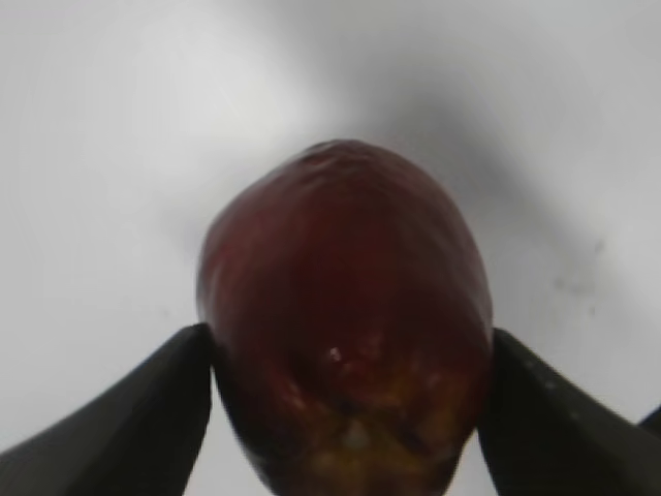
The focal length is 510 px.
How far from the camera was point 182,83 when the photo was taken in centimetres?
19.3

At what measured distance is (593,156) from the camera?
8.10 inches

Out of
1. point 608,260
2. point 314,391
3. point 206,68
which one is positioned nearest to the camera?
point 314,391

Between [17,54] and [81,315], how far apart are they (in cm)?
10.5

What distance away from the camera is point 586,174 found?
0.679 ft

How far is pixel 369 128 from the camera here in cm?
19.9

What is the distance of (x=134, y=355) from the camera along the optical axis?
221mm

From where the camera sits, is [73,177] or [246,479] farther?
[246,479]

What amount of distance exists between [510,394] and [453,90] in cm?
13.1

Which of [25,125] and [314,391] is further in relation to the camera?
[25,125]

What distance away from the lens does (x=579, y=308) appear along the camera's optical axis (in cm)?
22.0

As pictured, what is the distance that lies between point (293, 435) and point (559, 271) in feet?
0.54

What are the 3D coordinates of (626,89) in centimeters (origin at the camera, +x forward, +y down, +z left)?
(20.0, -5.6, -11.4)

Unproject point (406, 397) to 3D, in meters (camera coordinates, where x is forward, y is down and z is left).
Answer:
(0.082, 0.026, -0.012)

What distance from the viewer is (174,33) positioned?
0.19m

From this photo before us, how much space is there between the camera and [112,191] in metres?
0.20

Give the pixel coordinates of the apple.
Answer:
[345,319]

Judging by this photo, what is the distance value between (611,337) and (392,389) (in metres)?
0.18
